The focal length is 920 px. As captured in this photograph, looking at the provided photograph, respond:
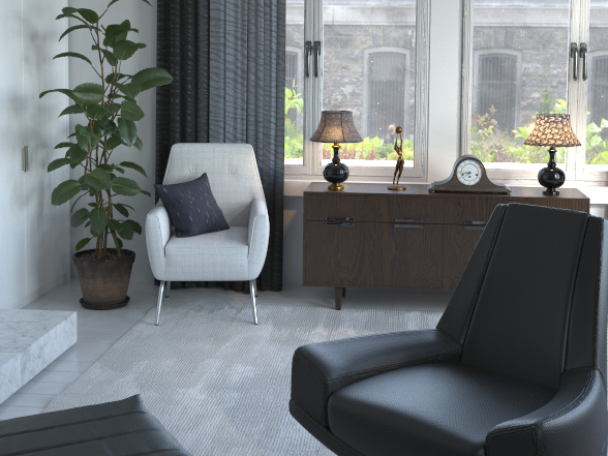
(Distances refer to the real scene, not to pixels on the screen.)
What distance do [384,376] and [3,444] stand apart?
105 cm

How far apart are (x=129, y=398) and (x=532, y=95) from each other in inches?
124

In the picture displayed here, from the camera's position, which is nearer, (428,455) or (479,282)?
(428,455)

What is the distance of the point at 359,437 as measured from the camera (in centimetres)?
248

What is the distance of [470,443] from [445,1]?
312cm

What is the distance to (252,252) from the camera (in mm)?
4402

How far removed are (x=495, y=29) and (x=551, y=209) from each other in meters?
2.30

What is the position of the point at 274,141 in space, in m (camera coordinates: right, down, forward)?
(-0.16, -0.47, 4.96)

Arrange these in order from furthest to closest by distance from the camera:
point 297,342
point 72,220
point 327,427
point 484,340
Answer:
point 72,220 > point 297,342 > point 484,340 > point 327,427

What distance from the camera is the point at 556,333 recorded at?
8.74 feet

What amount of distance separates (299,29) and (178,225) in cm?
130

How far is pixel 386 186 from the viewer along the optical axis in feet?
15.7

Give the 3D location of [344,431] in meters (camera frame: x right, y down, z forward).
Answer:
(0.11, 0.54, 2.51)

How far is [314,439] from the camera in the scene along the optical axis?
3.13 metres

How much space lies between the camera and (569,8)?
476cm

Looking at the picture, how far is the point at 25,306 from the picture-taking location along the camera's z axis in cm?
476

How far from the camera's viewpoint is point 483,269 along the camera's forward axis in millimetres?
2876

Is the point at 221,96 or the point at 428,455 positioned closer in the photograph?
the point at 428,455

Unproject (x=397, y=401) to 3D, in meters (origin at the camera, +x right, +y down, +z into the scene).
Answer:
(0.25, 0.45, 2.47)

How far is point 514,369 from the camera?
2755mm

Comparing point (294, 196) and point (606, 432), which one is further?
point (294, 196)

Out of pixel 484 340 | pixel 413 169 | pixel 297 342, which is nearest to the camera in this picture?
pixel 484 340

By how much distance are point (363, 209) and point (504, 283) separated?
1.80m
